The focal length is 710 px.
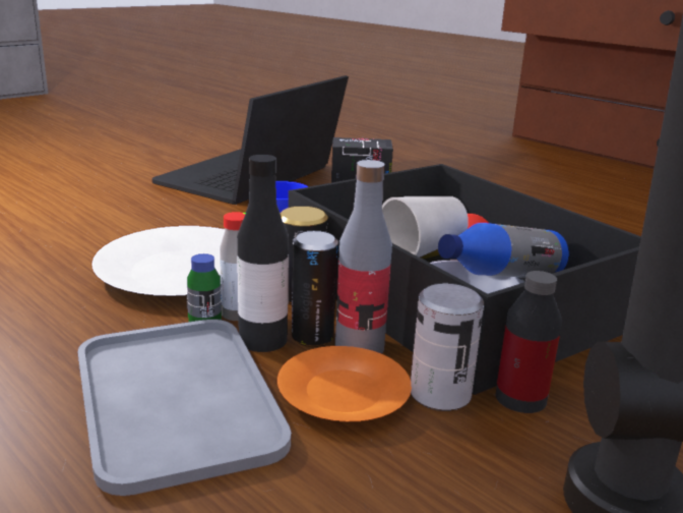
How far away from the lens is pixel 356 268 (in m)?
0.802

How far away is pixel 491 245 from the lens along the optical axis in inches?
35.00

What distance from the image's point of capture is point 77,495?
0.618 meters

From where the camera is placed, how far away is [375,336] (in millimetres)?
840

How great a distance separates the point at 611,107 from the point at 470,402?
1.154 metres

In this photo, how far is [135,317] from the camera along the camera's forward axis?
36.10 inches

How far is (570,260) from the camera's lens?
1014 mm

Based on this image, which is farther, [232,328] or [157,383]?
[232,328]

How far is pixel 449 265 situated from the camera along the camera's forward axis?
1.019 metres

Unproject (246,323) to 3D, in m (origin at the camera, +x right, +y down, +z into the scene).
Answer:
(-0.113, 0.079, 0.842)

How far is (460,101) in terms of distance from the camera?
2.335m

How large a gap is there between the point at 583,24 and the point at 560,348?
970mm

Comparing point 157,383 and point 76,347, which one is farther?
point 76,347

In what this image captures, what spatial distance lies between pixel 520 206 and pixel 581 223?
10.8cm

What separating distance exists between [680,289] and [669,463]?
15.4cm

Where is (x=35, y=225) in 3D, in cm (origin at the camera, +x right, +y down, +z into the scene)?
(-52.2, -5.3, 119.4)

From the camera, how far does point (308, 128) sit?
1434mm

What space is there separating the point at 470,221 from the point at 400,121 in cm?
108.9

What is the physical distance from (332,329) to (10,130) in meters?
1.289

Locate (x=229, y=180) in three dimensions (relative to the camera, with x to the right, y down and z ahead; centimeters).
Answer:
(-22.5, -15.2, 142.2)
